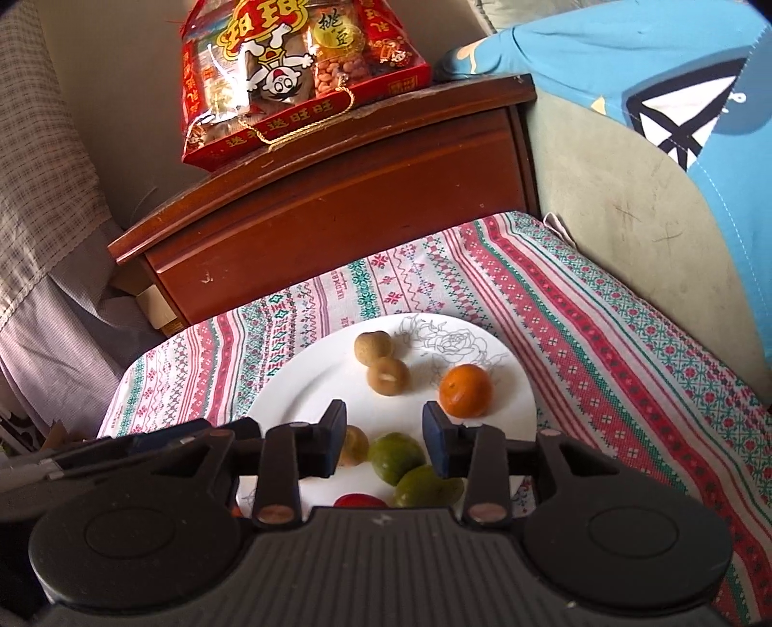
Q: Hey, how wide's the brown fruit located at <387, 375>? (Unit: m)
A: About 0.029 meters.
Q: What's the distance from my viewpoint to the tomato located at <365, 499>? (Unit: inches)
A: 6.8 inches or so.
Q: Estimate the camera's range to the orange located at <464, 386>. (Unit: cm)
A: I'd say 19.9 centimeters.
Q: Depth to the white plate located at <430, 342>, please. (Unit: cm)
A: About 26.6 centimeters from the camera.
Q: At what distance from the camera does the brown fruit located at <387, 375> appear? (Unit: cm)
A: Roughly 24.2 centimeters.
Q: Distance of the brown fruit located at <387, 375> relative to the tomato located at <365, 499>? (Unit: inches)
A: ~3.6 inches
